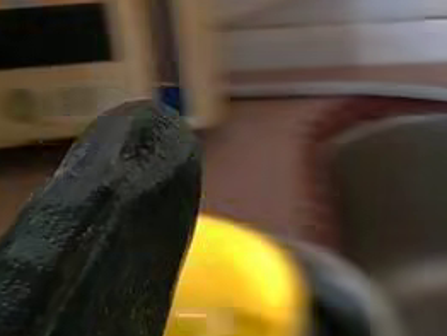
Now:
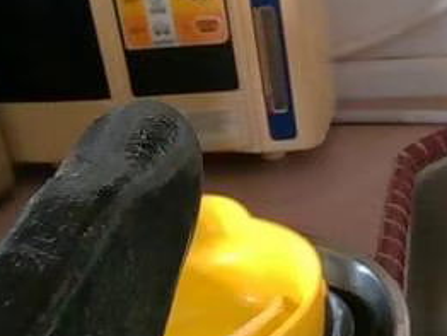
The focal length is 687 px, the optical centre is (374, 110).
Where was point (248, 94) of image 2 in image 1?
[128, 65]
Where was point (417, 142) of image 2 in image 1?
[318, 116]
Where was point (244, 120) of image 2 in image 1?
[124, 96]
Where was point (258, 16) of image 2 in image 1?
out of view
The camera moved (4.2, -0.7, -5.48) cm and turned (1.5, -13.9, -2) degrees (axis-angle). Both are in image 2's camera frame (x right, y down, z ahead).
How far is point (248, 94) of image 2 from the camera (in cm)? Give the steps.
In image 1: (128, 65)
Lens distortion: small
Corrected for the turn = (128, 65) rotated by (-1.5, 13.9, 2) degrees = (306, 80)
Parallax in x = 306 - 248 = 58 px
Pixels from centre = 306 - 374 = -68 px
Depth = (focal length * move right - pixels from centre * move ahead) / parallax = (687 * 4.2 - (-68) * (-5.48)) / 58 = (2885.4 - 372.64) / 58 = 2512.76 / 58 = 43.3 cm
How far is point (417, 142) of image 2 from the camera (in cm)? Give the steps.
In image 1: (318, 116)
Lens distortion: small
Corrected for the turn = (318, 116) rotated by (-1.5, 13.9, 2) degrees = (485, 135)
Parallax in x = 485 - 417 = 68 px
Pixels from centre = 485 - 374 = 111 px
Depth = (focal length * move right - pixels from centre * move ahead) / parallax = (687 * 4.2 - 111 * (-5.48)) / 68 = (2885.4 - (-608.28)) / 68 = 3493.68 / 68 = 51.4 cm
